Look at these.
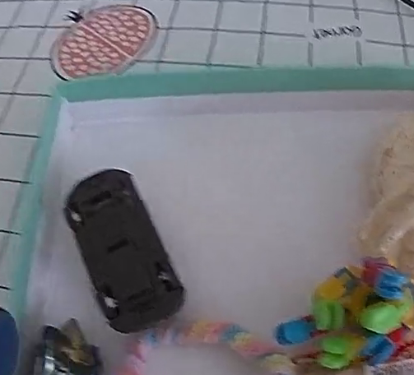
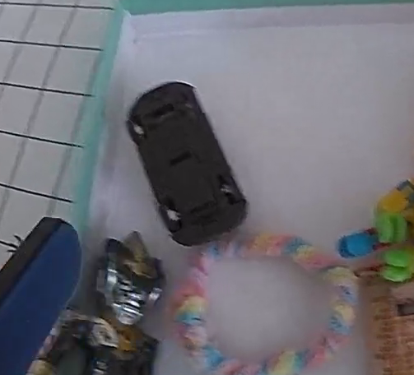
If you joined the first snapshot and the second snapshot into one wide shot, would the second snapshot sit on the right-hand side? No.
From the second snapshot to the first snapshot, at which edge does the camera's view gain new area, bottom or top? Top.
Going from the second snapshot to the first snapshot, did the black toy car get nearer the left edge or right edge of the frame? Left edge.
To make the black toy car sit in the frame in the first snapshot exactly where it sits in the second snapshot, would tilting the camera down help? Yes.
